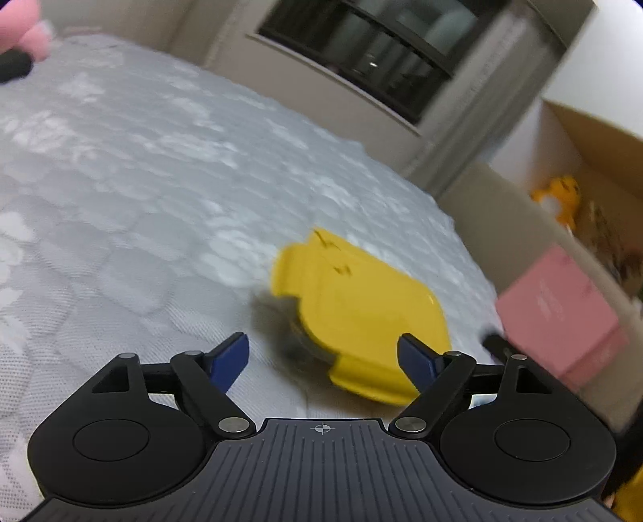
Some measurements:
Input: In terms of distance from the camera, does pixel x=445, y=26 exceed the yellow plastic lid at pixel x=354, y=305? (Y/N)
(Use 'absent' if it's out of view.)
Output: Y
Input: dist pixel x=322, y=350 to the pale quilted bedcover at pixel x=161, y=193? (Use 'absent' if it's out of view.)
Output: 27.9 centimetres
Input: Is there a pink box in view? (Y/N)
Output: Y
